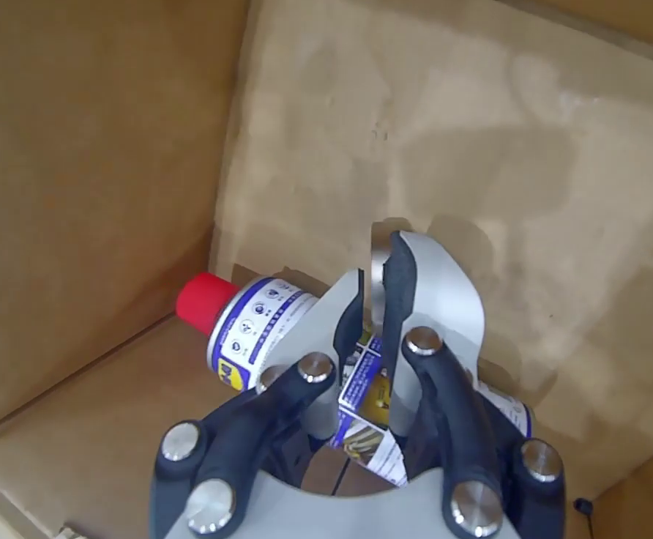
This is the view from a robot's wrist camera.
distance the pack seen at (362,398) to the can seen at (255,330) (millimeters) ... 59
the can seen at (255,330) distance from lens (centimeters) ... 17.0
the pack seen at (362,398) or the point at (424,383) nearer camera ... point at (424,383)
